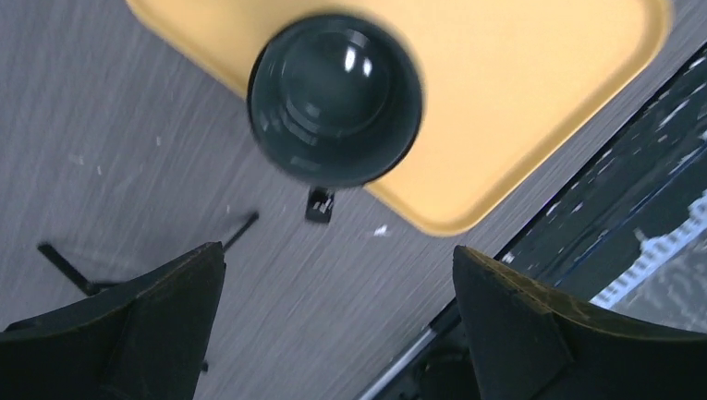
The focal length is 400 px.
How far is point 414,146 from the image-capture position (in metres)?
0.306

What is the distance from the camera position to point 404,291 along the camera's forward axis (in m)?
0.369

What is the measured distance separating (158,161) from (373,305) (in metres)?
0.225

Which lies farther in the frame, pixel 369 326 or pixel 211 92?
pixel 369 326

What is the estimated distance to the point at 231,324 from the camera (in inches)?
14.94

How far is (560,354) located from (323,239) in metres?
0.274

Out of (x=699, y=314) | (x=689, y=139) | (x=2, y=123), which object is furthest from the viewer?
(x=699, y=314)

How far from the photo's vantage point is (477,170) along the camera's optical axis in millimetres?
317

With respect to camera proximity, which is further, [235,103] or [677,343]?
[235,103]

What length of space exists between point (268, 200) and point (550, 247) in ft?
0.809

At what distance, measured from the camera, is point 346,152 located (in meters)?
0.258

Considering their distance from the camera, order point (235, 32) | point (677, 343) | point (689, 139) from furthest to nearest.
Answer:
point (689, 139) > point (235, 32) > point (677, 343)

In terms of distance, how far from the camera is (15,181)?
1.004ft

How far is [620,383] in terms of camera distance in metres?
0.060

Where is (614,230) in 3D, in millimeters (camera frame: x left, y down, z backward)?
(-224, 26, -346)

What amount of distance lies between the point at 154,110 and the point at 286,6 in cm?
12.1

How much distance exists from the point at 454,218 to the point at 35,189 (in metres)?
0.339

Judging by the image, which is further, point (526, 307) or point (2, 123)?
point (2, 123)

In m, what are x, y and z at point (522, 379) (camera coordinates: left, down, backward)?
(-0.038, 0.041, -0.091)

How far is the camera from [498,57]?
28.0cm

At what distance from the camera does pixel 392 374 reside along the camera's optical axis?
1.372ft

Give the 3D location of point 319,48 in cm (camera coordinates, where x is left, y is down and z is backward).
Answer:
(2.2, -9.8, -25.7)

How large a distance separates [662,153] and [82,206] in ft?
1.531
